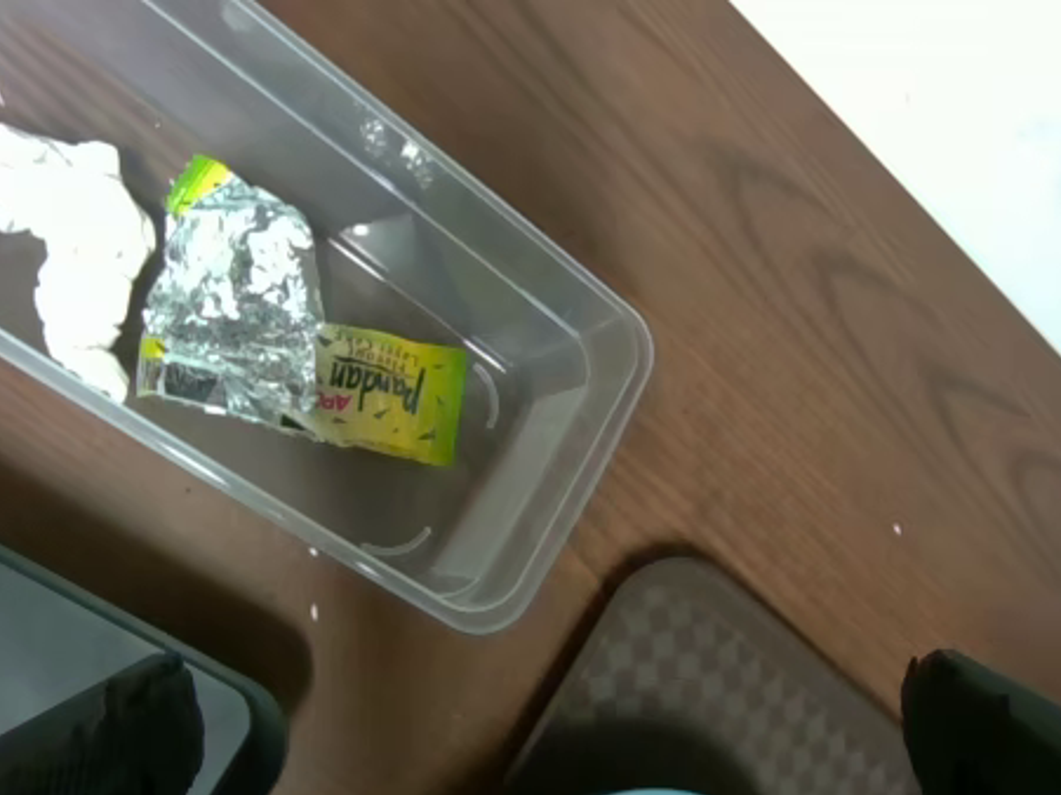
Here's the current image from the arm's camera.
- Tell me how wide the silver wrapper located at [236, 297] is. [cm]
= 6.2
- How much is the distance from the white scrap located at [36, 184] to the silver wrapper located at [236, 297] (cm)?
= 7.4
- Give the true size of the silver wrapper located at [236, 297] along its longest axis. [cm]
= 8.8
